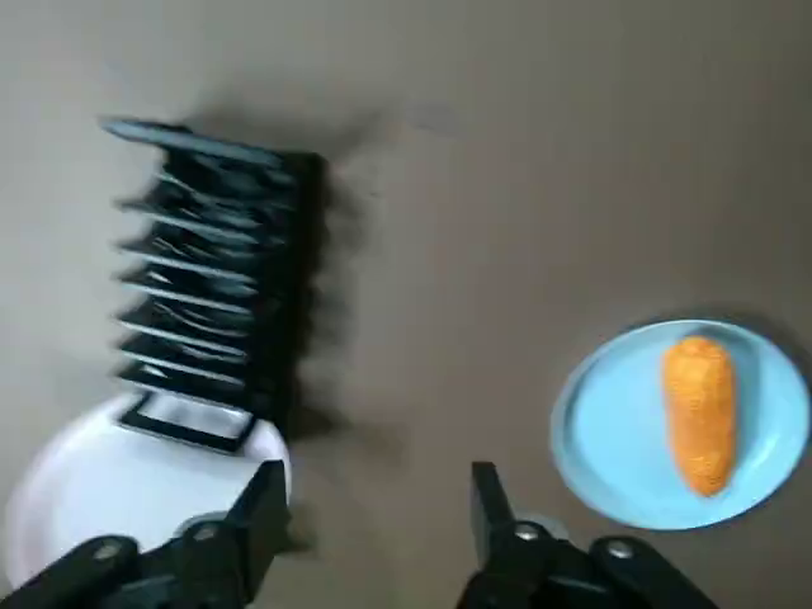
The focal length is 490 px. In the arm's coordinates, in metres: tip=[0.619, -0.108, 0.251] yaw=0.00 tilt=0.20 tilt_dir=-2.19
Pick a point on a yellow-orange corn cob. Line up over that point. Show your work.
Yellow-orange corn cob: pixel (698, 367)
Spot straight below the gripper: (434, 291)
Offset right in the picture ≈ 0.191 m
Offset up in the picture ≈ -0.043 m
Picture right, in the arm's axes = (cos(yaw), sin(yaw)) = (cos(0.00), sin(0.00)) = (1.000, 0.000)
Picture up, in the arm's axes = (-sin(yaw), cos(yaw)) = (0.000, 1.000)
Move = offset right × picture right + offset up × picture up = 0.191 × (1.000, 0.000) + (-0.043) × (0.000, 1.000) = (0.191, -0.043) m
New position = tip + move = (0.619, -0.108) + (0.191, -0.043) = (0.810, -0.151) m
Length of the move = √(0.191² + (-0.043)²) = 0.196 m
Lined up before the move (within 0.02 m)? 0.196 ≥ 0.02, so no
